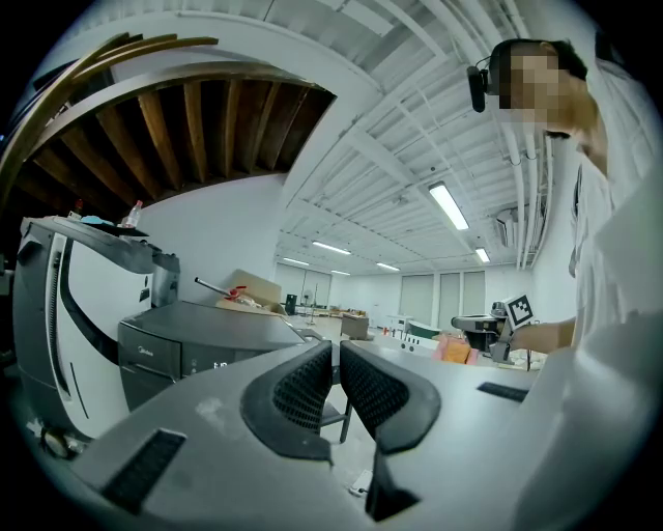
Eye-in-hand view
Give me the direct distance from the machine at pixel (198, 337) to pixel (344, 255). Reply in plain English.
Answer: Estimated: 422 cm.
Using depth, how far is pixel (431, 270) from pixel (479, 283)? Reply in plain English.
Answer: roughly 152 cm
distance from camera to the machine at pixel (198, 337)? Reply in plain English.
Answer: About 31 cm from the camera.
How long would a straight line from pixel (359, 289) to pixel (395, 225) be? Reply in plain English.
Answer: approx 278 cm
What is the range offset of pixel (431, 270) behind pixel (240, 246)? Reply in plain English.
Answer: I'd say 296 cm.
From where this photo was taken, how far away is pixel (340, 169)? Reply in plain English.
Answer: Close to 179 cm.
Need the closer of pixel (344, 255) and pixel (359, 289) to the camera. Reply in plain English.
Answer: Going with pixel (344, 255).
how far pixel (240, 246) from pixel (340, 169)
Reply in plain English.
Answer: I get 150 cm.
